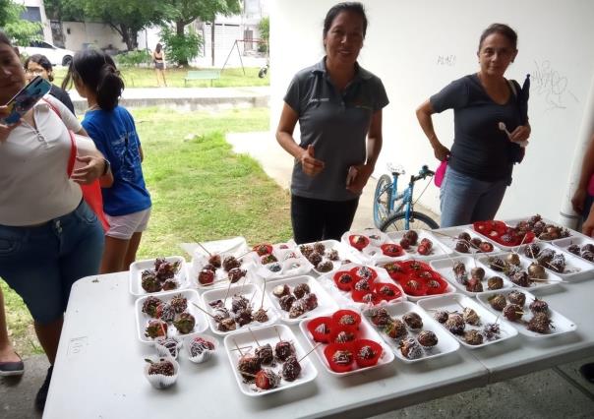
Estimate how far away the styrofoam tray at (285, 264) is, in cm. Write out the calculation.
Opposite edges: (253, 270), (307, 260)
True size ≈ 22.6 cm
Apparent size = √((307 - 253)² + (270 - 260)²) = 55 px
Focal length ≈ 430 px
Distance = focal length × true size / apparent size = 430 × 22.6 / 55 = 176.7 cm
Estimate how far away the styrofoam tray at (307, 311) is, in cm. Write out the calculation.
Opposite edges: (266, 283), (338, 308)
True size ≈ 27.7 cm
Apparent size = √((338 - 266)² + (308 - 283)²) = 76 px
Distance = focal length × true size / apparent size = 430 × 27.7 / 76 = 156.7 cm
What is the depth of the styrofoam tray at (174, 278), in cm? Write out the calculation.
Opposite edges: (129, 280), (187, 271)
True size ≈ 23.3 cm
Apparent size = √((187 - 129)² + (280 - 271)²) = 59 px
Distance = focal length × true size / apparent size = 430 × 23.3 / 59 = 169.8 cm
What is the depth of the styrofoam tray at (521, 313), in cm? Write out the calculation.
Opposite edges: (476, 295), (576, 328)
True size ≈ 35.4 cm
Apparent size = √((576 - 476)² + (328 - 295)²) = 105 px
Distance = focal length × true size / apparent size = 430 × 35.4 / 105 = 145.0 cm
